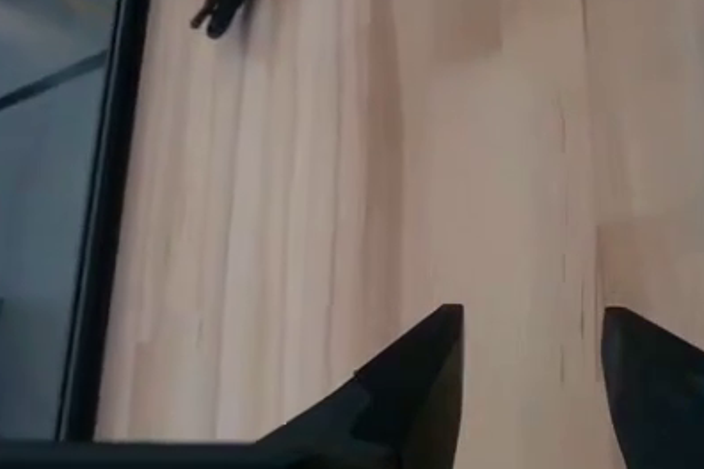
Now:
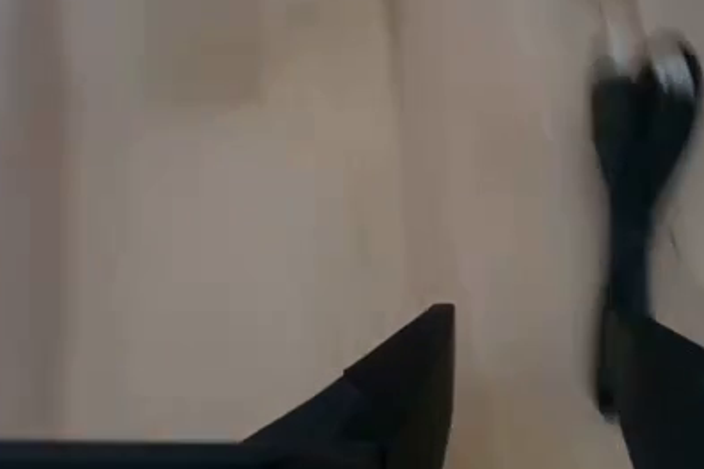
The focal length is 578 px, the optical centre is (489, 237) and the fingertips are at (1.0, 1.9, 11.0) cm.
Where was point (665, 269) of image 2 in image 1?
out of view
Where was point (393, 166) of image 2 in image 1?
[583, 90]
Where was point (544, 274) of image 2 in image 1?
[685, 152]
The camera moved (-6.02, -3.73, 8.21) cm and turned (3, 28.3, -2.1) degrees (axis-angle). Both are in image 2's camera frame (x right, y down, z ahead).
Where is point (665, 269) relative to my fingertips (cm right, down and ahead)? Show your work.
Match in image 1: out of view, so can't triangulate
Depth by eye ≈ 18.8 cm
Right of the camera = (x - centre x) * depth / focal length = (665 - 489) * 18.8 / 578 = 5.7 cm
Down from the camera = (y - centre y) * depth / focal length = (269 - 237) * 18.8 / 578 = 1.0 cm
Offset = (right, down, depth) - fingertips = (5.7, 1.0, 18.8) - (1.0, 1.9, 11.0) = (4.7, -0.9, 7.8) cm
Between the fingers? no
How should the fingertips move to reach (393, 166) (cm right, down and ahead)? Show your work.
Match in image 1: (583, 90)
Lens distortion: small
Corrected for the turn = (583, 90) rotated by (-3, -28.3, 2.1) degrees = (295, 115)
Disparity in x = 295 - 393 = -98 px
Pixels from centre = 295 - 489 = -194 px
Depth = (focal length * move right - pixels from centre * move ahead) / disparity = (578 * (-6.02) - (-194) * 8.21) / (-98) = (-3479.56 - (-1592.74)) / (-98) = -1886.82 / (-98) = 19.3 cm
Right of the camera = (x - centre x) * depth / focal length = (393 - 489) * 19.3 / 578 = -3.2 cm
Down from the camera = (y - centre y) * depth / focal length = (166 - 237) * 19.3 / 578 = -2.4 cm
Offset = (right, down, depth) - fingertips = (-3.2, -2.4, 19.3) - (1.0, 1.9, 11.0) = (-4.2, -4.3, 8.3) cm
Between the fingers? no
